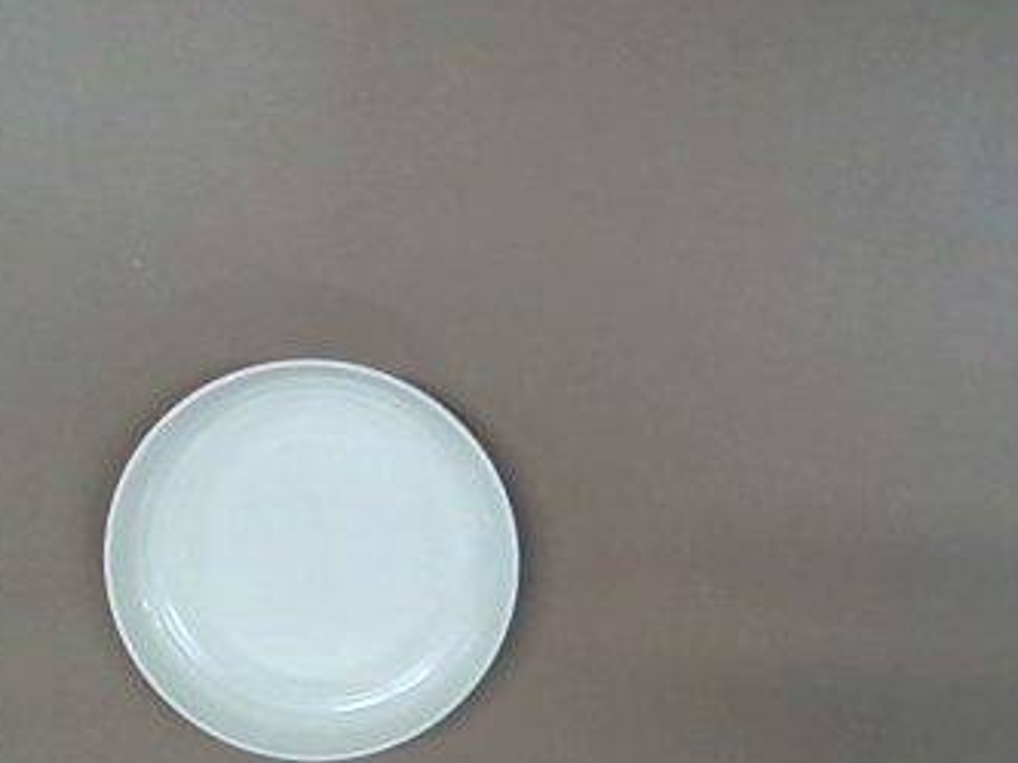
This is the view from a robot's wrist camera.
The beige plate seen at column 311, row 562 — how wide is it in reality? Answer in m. 0.200
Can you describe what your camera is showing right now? I'm looking down at a single round, pale, glossy plate with a raised rim. It sits toward the lower left on a plain grey-brown surface, and the rest of that surface is almost entirely bare.
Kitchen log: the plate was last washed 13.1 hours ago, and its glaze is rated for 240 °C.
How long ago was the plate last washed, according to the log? 13.1 hours ago
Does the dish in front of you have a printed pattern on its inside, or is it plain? It is plain and glossy, with no printed pattern.
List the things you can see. A plate and a grey-brown surface
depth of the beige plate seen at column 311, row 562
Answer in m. 0.589
